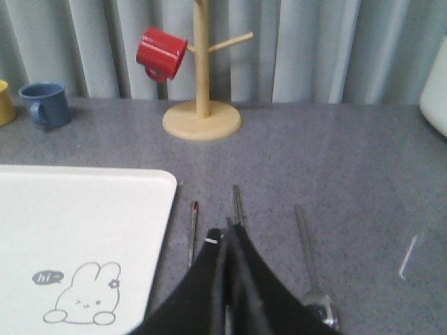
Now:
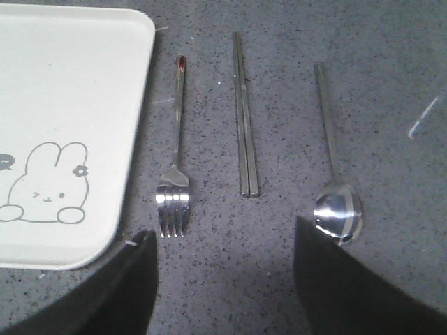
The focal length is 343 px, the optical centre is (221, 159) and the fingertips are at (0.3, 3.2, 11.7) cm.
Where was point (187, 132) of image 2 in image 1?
[197, 254]
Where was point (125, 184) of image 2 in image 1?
[149, 292]
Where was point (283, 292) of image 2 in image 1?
out of view
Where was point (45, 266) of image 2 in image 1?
out of view
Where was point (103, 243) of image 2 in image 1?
out of view
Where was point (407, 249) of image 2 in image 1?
out of view
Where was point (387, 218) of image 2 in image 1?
[360, 322]
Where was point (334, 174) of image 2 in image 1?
[315, 287]
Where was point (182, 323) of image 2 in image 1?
out of view
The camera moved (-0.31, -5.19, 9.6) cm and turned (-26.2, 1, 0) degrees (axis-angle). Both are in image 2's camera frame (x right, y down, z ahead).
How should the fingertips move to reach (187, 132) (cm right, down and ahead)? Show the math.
Same point in image 1: (197, 254)
Lens distortion: small
Corrected for the turn = (197, 254) rotated by (26.2, -1, 0) degrees = (191, 94)
Disparity in y = 94 - 132 = -38 px
Pixels from centre = 94 - 159 = -65 px
Depth = (focal length * move down - pixels from centre * move ahead) / disparity = (343 * (-5.19) - (-65) * 9.6) / (-38) = (-1780.17 - (-624)) / (-38) = -1156.17 / (-38) = 30.4 cm
Right of the camera = (x - centre x) * depth / focal length = (187 - 221) * 30.4 / 343 = -3.0 cm
Down from the camera = (y - centre y) * depth / focal length = (132 - 159) * 30.4 / 343 = -2.4 cm
Offset = (right, down, depth) - fingertips = (-3.0, -2.4, 30.4) - (0.3, 3.2, 11.7) = (-3.3, -5.6, 18.7) cm
Between the fingers? no
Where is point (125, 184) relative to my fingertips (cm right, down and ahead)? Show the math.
Same point in image 1: (149, 292)
Lens distortion: small
Corrected for the turn = (149, 292) rotated by (26.2, -1, 0) degrees = (147, 129)
Disparity in y = 129 - 184 = -55 px
Pixels from centre = 129 - 159 = -30 px
Depth = (focal length * move down - pixels from centre * move ahead) / disparity = (343 * (-5.19) - (-30) * 9.6) / (-55) = (-1780.17 - (-288)) / (-55) = -1492.17 / (-55) = 27.1 cm
Right of the camera = (x - centre x) * depth / focal length = (125 - 221) * 27.1 / 343 = -7.6 cm
Down from the camera = (y - centre y) * depth / focal length = (184 - 159) * 27.1 / 343 = 2.0 cm
Offset = (right, down, depth) - fingertips = (-7.6, 2.0, 27.1) - (0.3, 3.2, 11.7) = (-7.9, -1.2, 15.4) cm
Between the fingers? no
